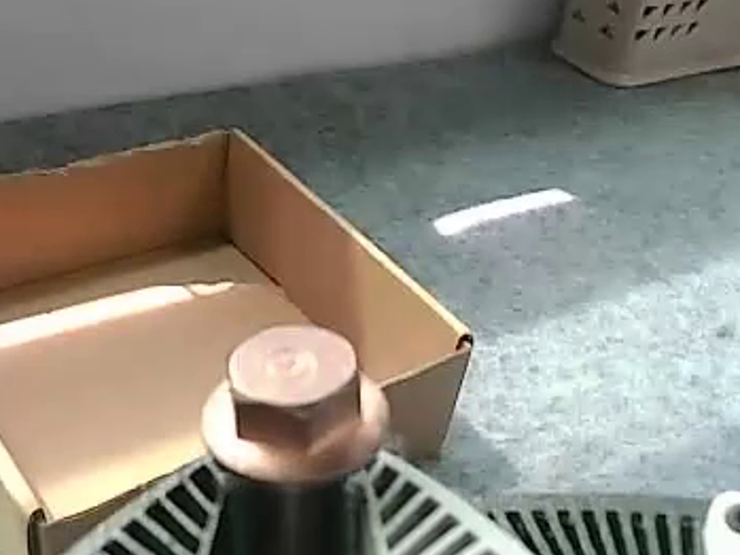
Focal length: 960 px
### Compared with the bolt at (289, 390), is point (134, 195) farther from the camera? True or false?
true

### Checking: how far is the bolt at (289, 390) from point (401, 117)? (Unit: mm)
Just about 460 millimeters.

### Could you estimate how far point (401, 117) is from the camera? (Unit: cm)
Maybe 54.6 centimeters.

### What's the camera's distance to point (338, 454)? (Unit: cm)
It's roughly 10.0 centimeters from the lens.

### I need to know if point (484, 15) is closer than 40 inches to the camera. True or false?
true

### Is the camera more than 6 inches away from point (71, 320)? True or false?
true

